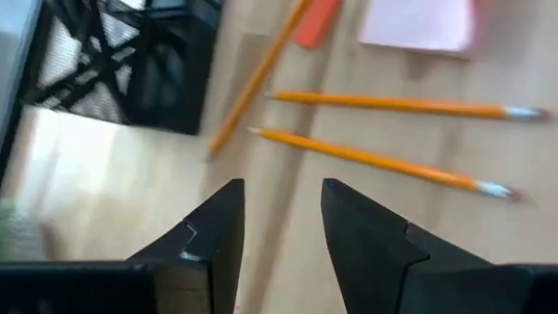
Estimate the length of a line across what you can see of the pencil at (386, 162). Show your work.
Real size: about 18.7 cm
Edges: (249, 128), (519, 195)
Size in pixels = sqrt((519 - 249)^2 + (195 - 128)^2) = 278 px
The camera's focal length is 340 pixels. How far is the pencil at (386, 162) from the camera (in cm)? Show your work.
Depth = focal length * real size / size in pixels = 340 * 18.7 / 278 = 22.9 cm
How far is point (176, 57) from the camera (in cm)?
31.8
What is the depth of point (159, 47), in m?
0.327
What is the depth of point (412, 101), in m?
0.226
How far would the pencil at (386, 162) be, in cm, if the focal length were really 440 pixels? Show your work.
Depth = focal length * real size / size in pixels = 440 * 18.7 / 278 = 29.6 cm
